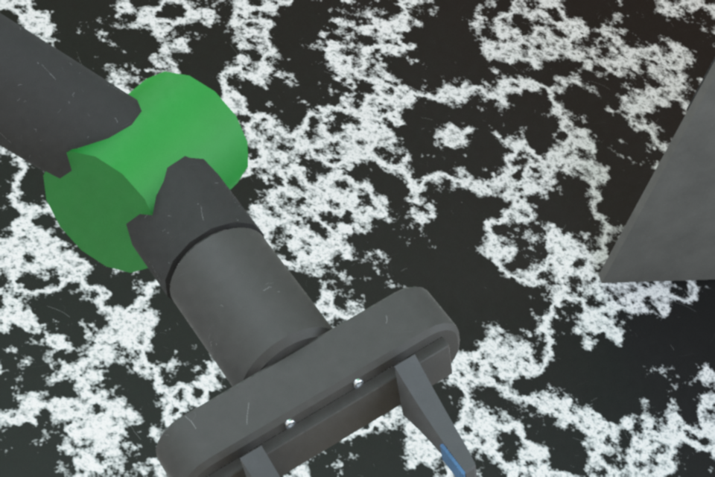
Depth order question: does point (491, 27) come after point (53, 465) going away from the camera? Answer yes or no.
yes

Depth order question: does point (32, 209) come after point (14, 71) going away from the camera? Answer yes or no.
yes

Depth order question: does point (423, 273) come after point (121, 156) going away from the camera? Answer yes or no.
yes

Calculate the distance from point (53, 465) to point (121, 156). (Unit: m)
1.13

